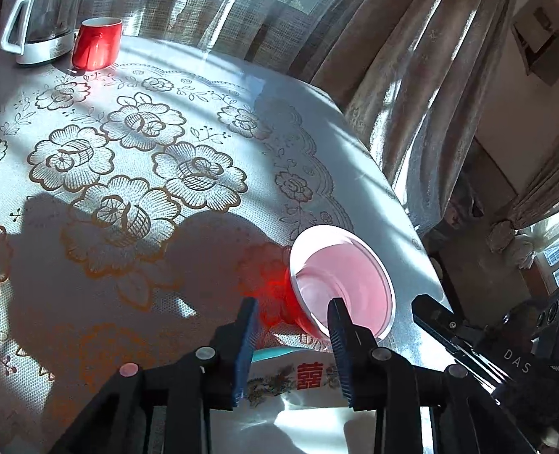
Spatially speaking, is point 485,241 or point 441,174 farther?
point 485,241

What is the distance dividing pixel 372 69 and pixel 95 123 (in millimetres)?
852

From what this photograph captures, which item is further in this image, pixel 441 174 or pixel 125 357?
pixel 441 174

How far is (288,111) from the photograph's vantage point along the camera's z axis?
1.632 feet

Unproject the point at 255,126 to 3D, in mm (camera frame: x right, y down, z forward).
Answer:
(-40, -163, 398)

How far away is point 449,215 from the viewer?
1.71m

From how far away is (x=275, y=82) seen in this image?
572 millimetres

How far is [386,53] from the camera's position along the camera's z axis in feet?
2.20

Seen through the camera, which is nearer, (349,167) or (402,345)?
(402,345)

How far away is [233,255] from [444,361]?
1.116ft

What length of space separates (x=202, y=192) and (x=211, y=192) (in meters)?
0.01

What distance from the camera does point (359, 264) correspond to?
249mm

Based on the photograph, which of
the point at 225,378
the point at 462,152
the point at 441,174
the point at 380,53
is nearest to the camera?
the point at 225,378

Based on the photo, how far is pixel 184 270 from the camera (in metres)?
0.21

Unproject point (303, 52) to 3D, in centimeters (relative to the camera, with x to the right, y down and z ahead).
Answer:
(8.3, -65.9, 81.1)

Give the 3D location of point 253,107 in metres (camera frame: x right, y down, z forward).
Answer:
(-0.049, -0.219, 0.436)

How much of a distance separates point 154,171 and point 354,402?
0.884 ft

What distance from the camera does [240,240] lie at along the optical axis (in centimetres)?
25.4

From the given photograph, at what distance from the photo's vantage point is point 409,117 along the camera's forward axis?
0.77 m

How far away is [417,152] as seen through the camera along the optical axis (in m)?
0.97

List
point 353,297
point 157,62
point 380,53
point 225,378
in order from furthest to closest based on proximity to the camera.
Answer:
1. point 380,53
2. point 157,62
3. point 353,297
4. point 225,378

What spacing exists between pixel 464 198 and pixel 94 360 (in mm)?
2151

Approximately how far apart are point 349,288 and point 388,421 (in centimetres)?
21.5
